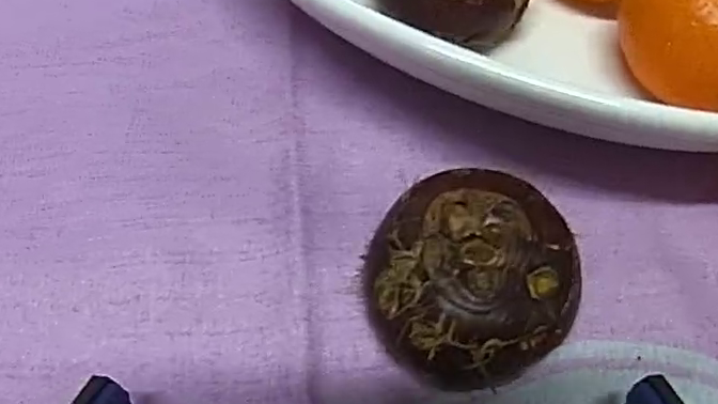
The span of the dark brown fruit seen at (471,269) from edge to edge is 0.041 m.
